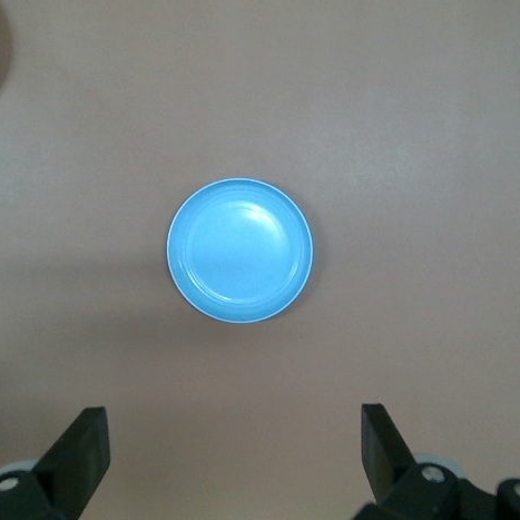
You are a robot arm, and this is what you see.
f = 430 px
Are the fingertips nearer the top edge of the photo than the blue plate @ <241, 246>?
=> No.
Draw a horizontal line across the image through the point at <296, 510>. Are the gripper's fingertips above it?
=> Yes.
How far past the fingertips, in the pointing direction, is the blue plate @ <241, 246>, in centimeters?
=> About 44.0 cm.
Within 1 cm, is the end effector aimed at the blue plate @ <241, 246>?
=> No
